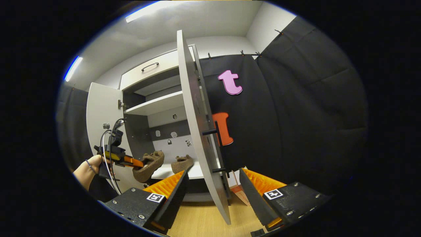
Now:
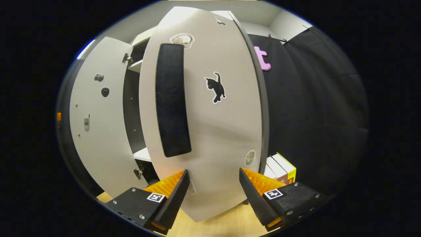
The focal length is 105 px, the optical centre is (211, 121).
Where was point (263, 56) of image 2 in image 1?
[234, 79]
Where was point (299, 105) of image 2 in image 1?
[273, 119]
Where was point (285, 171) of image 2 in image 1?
hidden
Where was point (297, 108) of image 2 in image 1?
[270, 123]
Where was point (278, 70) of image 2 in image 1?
[249, 91]
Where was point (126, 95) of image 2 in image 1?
[128, 135]
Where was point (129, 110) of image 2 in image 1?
[133, 145]
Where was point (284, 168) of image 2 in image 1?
hidden
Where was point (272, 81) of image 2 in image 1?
[244, 104]
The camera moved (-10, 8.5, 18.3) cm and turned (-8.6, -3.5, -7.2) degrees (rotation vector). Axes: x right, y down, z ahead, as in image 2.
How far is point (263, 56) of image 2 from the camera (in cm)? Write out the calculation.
Match in image 1: (234, 79)
Lens distortion: too large to triangulate
Estimated depth ≈ 65.1 cm
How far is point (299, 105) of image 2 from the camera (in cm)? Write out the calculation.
Match in image 1: (273, 119)
Lens distortion: too large to triangulate
Estimated depth ≈ 63.3 cm
